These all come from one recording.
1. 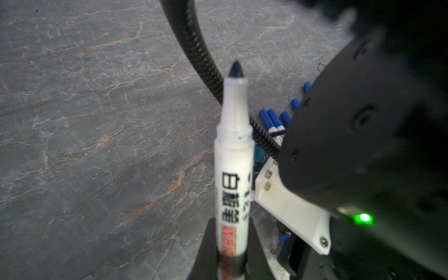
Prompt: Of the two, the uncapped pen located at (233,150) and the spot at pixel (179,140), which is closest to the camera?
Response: The uncapped pen located at (233,150).

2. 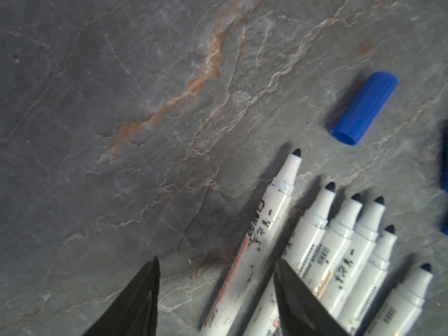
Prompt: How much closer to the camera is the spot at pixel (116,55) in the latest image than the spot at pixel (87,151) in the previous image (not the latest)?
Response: 4.2 inches.

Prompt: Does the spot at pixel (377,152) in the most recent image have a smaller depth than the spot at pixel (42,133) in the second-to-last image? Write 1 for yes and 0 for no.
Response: 1

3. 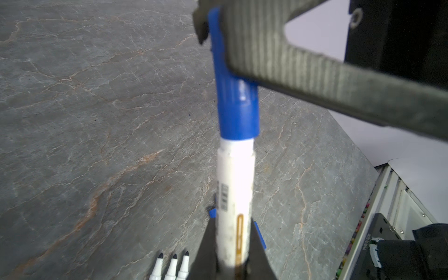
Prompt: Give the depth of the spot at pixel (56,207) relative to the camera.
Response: 6.6 inches.

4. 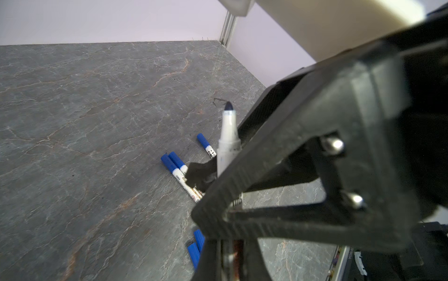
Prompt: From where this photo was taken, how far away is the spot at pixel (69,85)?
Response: 12.8 inches.

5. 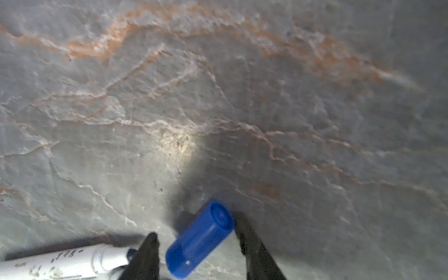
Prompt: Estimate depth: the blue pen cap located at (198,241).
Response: 3.6 inches.

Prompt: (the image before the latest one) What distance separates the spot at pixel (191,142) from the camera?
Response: 13.5 inches.

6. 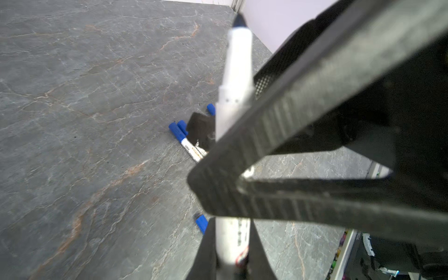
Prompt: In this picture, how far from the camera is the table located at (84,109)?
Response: 9.3 inches.

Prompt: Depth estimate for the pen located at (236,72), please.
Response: 2.0 inches.

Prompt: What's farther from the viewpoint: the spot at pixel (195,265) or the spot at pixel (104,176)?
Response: The spot at pixel (104,176).

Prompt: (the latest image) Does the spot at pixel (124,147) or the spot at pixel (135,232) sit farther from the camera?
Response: The spot at pixel (124,147).

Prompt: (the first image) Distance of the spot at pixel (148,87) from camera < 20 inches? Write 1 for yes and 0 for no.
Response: 1

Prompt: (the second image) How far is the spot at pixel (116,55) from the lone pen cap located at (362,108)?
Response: 5.1 inches.

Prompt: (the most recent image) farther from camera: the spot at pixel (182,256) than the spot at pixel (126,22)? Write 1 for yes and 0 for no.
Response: 0

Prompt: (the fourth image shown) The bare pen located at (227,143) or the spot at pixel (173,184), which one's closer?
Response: The bare pen located at (227,143).

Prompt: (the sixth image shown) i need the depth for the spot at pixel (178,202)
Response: 8.8 inches.

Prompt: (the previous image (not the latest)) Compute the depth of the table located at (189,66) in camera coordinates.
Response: 3.0 inches.

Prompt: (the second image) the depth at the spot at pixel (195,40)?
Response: 3.9 inches.

